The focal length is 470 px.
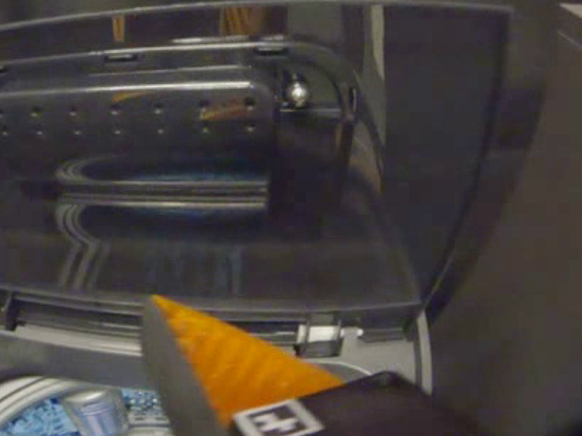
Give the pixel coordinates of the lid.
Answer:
(172,157)

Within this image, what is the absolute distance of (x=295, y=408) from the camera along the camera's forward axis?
0.299 feet

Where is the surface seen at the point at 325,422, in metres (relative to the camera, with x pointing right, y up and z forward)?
(0.013, -0.046, 0.087)

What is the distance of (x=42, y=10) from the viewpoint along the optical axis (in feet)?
1.098

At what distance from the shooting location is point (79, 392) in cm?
26.5

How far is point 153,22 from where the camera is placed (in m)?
0.151

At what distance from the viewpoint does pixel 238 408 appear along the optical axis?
9.8 centimetres

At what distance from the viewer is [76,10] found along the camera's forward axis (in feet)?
1.126

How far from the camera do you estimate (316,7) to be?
161 millimetres

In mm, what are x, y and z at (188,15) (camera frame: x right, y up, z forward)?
(-33, 83, 152)

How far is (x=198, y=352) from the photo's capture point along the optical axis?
12.1 cm
